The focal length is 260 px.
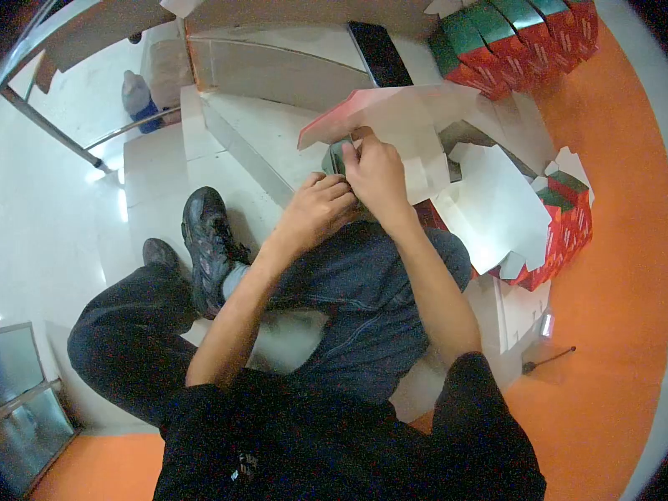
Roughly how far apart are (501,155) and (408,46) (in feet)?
0.917

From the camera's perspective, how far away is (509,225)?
41.6 cm

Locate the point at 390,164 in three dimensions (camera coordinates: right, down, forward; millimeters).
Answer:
(68, -102, 288)

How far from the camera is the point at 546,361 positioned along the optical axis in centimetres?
59.6

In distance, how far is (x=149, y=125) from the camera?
0.796 metres

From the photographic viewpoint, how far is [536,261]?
0.383 meters

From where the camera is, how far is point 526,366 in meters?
0.616

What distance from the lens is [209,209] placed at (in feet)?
1.443

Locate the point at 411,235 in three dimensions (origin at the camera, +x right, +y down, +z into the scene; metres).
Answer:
(0.091, -0.018, 0.292)

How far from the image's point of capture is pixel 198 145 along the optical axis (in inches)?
20.38

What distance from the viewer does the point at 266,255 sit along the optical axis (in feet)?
1.084

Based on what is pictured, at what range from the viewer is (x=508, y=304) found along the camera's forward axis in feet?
1.928

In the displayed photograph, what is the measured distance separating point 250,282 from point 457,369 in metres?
0.298

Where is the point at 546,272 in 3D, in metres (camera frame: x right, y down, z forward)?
(0.524, 0.051, 0.465)
